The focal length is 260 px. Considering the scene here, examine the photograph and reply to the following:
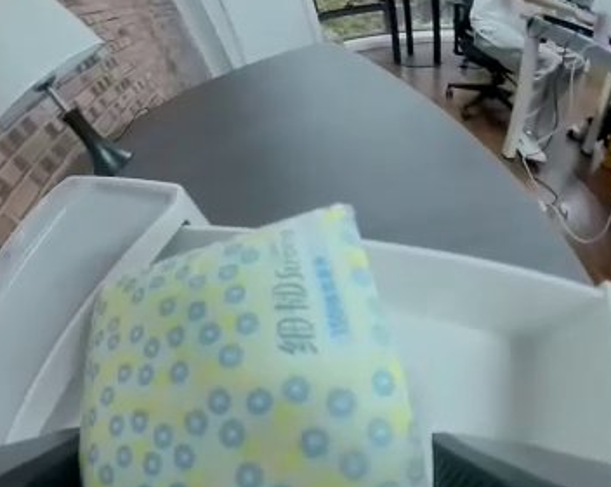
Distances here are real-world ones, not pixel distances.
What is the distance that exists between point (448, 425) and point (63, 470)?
0.496 ft

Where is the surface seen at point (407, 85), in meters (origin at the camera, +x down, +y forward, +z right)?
(-0.223, 0.353, 0.143)

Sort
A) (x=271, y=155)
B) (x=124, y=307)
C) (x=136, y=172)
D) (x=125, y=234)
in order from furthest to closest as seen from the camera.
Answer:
(x=136, y=172) → (x=271, y=155) → (x=125, y=234) → (x=124, y=307)

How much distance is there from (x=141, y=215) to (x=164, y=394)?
0.343 ft

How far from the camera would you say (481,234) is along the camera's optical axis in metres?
0.170

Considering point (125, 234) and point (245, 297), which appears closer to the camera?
point (245, 297)

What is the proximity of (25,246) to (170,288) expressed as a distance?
219 millimetres

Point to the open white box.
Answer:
(540,338)

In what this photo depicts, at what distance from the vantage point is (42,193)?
51.0cm

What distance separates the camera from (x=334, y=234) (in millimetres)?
87

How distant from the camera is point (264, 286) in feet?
0.241

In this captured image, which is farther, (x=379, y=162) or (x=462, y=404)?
(x=379, y=162)

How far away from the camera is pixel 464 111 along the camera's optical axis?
72.57 inches

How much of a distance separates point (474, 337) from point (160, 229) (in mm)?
160

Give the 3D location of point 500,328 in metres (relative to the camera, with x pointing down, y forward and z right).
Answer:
(0.036, 0.110, 0.096)

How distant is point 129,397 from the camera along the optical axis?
5.5cm

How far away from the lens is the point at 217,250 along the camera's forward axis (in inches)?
3.40

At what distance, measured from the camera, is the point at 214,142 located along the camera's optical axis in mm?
356

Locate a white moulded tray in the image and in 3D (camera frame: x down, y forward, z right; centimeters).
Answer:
(51, 288), at (1.8, 11.0, -14.9)
